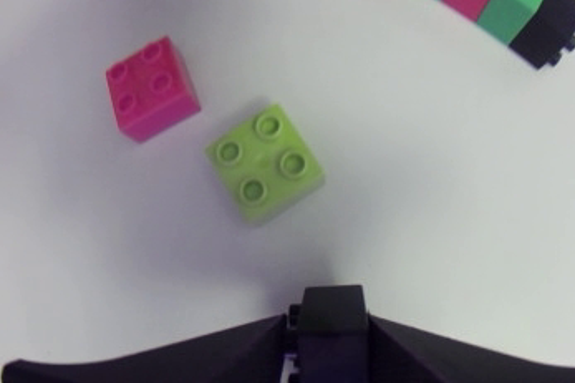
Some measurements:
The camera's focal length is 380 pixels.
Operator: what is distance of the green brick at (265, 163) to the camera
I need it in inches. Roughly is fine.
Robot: 5 inches.
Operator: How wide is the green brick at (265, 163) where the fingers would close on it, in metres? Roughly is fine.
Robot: 0.03 metres.
